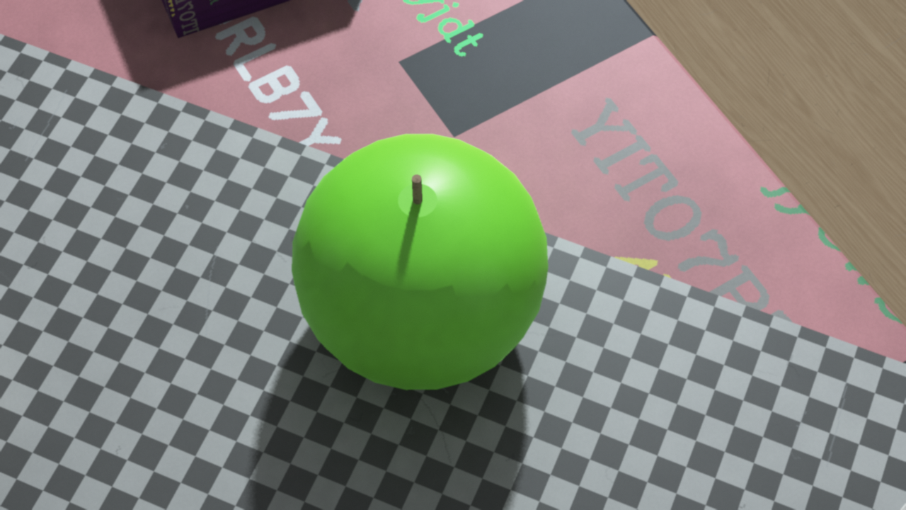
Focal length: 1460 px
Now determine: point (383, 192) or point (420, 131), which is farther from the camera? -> Point (420, 131)
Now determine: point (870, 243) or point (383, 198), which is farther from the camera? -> Point (870, 243)
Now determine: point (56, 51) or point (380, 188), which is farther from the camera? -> Point (56, 51)
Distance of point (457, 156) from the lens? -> About 377 mm
